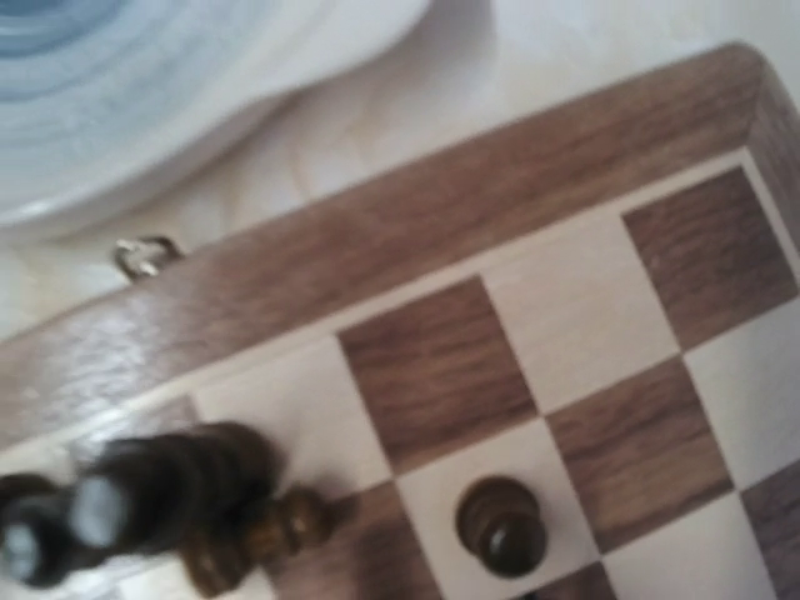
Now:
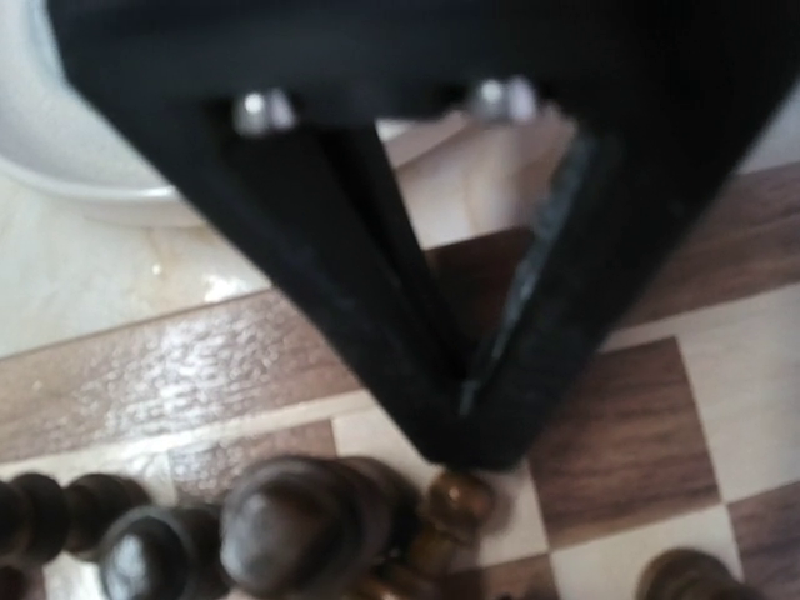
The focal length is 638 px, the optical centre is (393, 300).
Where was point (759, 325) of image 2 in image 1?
[556, 253]
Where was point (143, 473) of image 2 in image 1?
[45, 466]
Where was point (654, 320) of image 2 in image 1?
[458, 263]
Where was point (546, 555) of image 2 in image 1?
[391, 482]
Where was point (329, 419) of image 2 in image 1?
[188, 394]
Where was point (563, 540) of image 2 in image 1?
[403, 466]
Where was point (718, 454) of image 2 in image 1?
[530, 372]
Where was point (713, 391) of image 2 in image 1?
[519, 318]
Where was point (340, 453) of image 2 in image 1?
[202, 421]
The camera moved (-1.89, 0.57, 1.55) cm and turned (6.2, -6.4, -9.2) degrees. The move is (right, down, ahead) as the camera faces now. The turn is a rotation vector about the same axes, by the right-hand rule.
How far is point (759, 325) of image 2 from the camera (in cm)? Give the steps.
Same point in image 1: (556, 253)
Lens distortion: too large to triangulate
Estimated depth ≈ 10.3 cm
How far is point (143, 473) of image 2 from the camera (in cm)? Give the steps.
Same point in image 1: (45, 466)
Lens distortion: too large to triangulate
Estimated depth ≈ 10.9 cm
